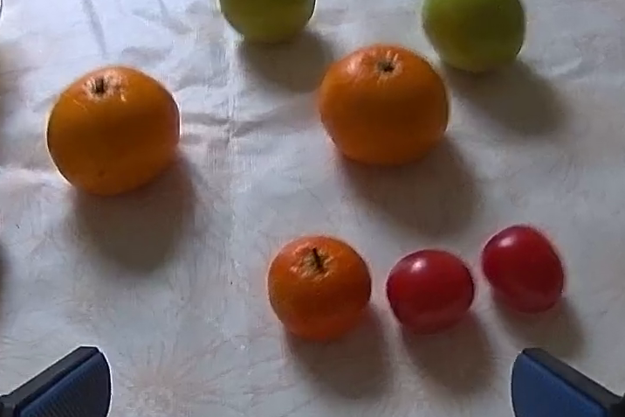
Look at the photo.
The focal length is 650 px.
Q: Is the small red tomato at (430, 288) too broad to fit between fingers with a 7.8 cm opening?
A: No
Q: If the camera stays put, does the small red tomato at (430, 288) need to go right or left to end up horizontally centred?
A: left
